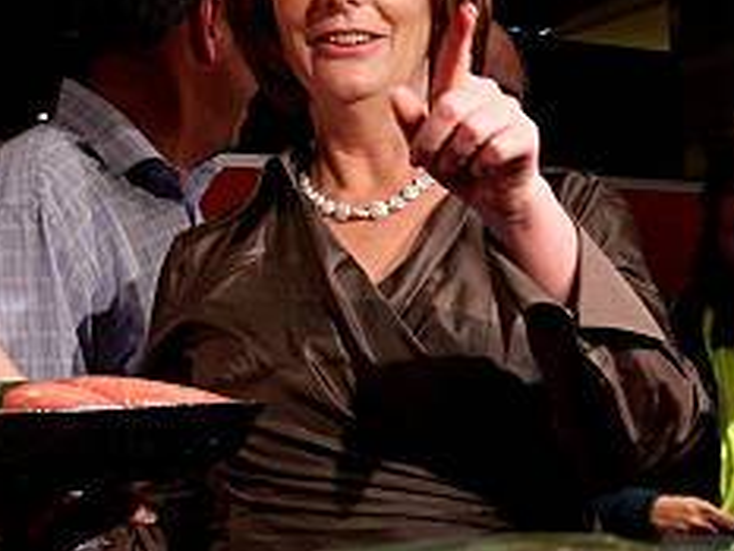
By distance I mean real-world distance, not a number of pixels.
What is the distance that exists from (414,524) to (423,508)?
0.6 inches

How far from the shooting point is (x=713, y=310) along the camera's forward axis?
7.62ft

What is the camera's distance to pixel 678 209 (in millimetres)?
3075

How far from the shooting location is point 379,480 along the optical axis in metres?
0.98

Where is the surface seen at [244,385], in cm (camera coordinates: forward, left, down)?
(103, 8, 7)

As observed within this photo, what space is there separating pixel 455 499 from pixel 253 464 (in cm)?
14

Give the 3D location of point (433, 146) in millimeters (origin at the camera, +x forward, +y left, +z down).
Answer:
(878, -37, -72)

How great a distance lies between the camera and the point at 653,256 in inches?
119

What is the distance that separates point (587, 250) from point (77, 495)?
0.38m

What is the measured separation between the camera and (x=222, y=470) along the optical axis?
1.03m

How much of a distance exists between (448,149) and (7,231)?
41.2 inches

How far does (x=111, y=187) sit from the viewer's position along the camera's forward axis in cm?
201

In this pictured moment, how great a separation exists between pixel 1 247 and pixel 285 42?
33.3 inches

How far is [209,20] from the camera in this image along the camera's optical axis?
226 cm

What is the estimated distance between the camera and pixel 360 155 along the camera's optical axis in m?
1.09

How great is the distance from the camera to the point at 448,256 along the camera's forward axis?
3.42 ft

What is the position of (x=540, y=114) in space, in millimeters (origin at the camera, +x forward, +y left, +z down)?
(3035, -337, -310)

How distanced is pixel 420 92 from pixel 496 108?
0.48 feet
